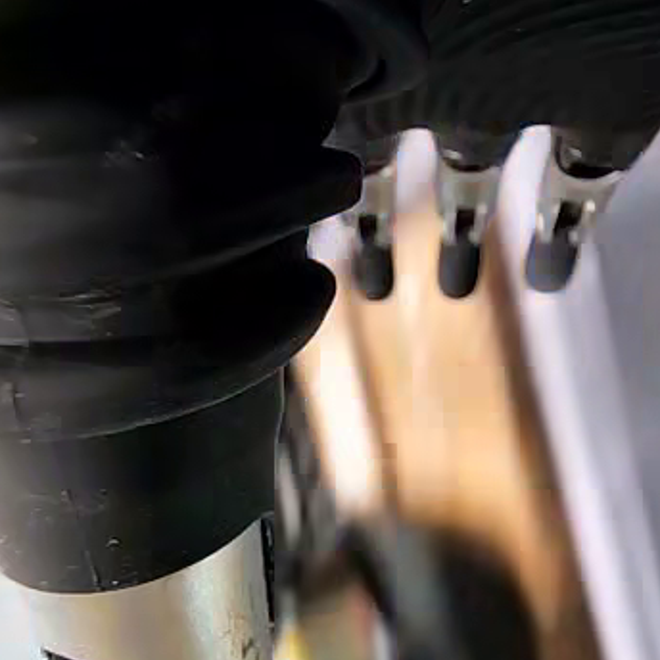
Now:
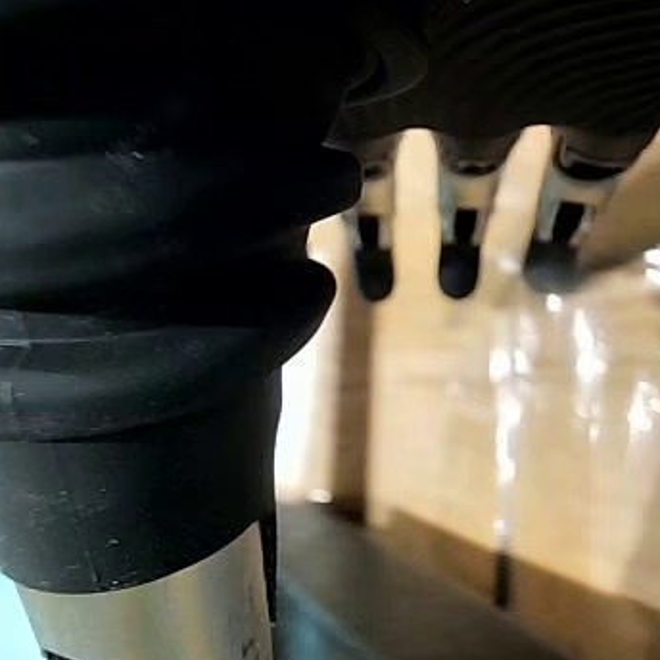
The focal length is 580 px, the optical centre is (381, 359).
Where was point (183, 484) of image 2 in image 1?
on the gripper
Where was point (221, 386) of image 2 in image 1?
on the gripper
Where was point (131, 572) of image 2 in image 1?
on the gripper
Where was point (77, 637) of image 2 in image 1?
on the gripper
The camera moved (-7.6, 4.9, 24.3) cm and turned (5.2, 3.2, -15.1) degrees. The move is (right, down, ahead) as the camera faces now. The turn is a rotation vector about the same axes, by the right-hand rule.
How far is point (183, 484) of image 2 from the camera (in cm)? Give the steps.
Same point in image 1: it moves with the camera, so can't triangulate
Estimated depth ≈ 6.4 cm
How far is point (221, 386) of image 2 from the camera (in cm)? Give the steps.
Same point in image 1: it moves with the camera, so can't triangulate
Estimated depth ≈ 5.9 cm
